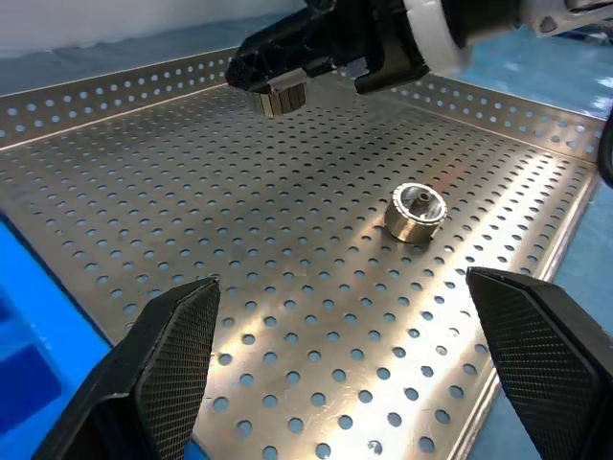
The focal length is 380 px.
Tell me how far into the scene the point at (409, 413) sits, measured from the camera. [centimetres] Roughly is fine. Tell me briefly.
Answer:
I'd say 16 centimetres.
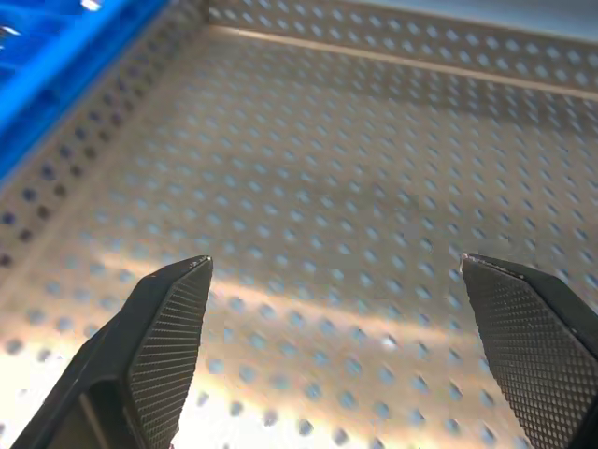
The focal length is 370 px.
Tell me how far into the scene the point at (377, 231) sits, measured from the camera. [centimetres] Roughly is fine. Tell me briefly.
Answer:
I'd say 23 centimetres.
